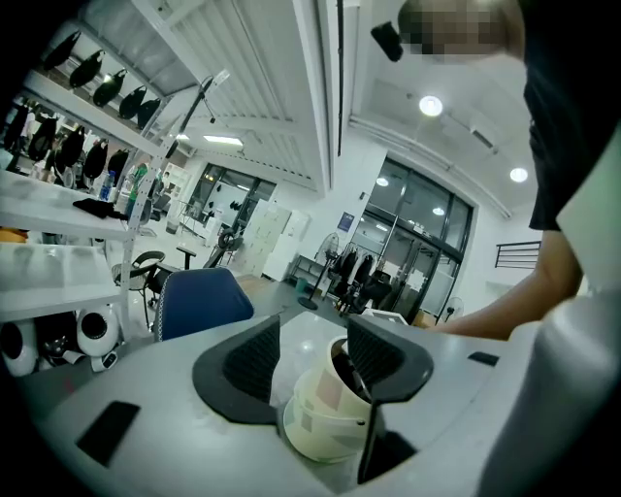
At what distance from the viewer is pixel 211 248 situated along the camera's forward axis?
3.575 meters

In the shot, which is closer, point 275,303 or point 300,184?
point 275,303

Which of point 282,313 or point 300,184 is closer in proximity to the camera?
point 282,313

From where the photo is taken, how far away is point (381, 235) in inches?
145.88

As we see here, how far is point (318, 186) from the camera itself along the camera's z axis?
10.774 feet

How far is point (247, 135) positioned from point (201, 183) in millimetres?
2813

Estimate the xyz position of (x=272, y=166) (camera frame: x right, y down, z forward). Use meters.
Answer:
(-1.211, -2.271, 3.796)

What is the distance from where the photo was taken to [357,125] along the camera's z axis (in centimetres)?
339.1

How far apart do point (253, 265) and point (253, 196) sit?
2208 mm

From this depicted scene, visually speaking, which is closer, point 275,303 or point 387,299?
point 275,303

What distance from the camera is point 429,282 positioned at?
11.344 feet

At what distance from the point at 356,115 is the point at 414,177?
252.0 centimetres

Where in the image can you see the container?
[319, 416]

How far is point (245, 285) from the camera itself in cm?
247.0

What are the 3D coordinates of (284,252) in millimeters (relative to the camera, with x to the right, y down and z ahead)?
(-657, 155, 3185)

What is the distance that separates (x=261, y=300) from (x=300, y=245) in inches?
67.18

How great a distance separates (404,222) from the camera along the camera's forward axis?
3624 mm

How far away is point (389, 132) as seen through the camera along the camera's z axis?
10.277ft
